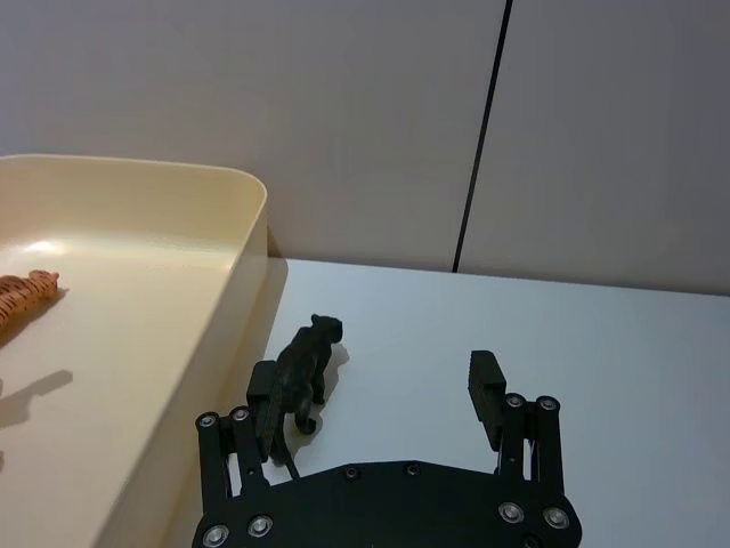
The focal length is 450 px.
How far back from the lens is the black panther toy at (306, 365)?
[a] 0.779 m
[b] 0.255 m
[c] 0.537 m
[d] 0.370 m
b
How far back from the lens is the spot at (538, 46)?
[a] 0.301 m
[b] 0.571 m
a
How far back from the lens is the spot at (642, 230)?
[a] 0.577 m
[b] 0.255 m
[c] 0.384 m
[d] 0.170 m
c
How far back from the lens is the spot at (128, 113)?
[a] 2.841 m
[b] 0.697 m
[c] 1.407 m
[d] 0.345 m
d
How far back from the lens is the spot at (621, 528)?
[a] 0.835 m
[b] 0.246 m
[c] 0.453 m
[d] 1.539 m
b
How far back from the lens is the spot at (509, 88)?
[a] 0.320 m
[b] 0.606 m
a
